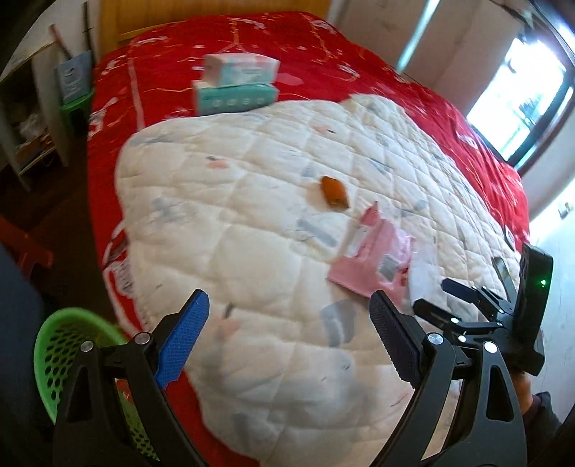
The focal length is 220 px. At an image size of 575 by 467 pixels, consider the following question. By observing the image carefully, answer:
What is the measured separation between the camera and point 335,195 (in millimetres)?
263

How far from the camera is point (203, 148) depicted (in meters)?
0.259

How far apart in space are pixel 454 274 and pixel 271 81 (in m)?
0.473

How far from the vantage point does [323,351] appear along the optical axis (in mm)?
165

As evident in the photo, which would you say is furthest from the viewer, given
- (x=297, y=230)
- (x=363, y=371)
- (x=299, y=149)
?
(x=299, y=149)

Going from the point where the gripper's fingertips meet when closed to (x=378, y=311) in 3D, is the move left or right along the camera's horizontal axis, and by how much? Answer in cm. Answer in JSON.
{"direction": "right", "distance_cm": 4.6}

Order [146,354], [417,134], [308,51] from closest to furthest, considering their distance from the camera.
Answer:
[146,354]
[417,134]
[308,51]

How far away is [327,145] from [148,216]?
0.282m

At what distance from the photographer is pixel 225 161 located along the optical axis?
253 mm

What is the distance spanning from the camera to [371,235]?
0.755ft

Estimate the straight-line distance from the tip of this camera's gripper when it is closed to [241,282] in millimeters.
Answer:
62

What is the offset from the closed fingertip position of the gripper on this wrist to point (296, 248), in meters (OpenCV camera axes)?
(0.007, -0.019, 0.080)

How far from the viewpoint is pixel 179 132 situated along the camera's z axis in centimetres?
27.0

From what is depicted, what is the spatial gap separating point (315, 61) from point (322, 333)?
0.995 meters

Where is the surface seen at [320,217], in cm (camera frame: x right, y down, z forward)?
(3.5, -1.7, 24.5)

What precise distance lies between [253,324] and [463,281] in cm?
32.1

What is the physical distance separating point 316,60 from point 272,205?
91.1 cm

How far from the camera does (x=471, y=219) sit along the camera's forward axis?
1.227 ft

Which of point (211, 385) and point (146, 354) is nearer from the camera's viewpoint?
point (146, 354)

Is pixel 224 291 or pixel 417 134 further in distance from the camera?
pixel 417 134

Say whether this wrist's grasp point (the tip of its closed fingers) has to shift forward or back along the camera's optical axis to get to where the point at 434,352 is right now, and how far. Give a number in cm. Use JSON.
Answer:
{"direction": "back", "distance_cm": 7.1}

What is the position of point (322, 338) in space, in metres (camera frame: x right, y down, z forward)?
(0.027, 0.090, 0.170)

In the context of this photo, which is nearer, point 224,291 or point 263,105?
point 224,291

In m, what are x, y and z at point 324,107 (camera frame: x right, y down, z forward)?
(0.075, -0.268, 0.418)

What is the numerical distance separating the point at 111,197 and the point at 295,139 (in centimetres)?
31.4

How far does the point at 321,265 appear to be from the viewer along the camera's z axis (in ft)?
0.682

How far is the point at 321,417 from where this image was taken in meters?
0.132
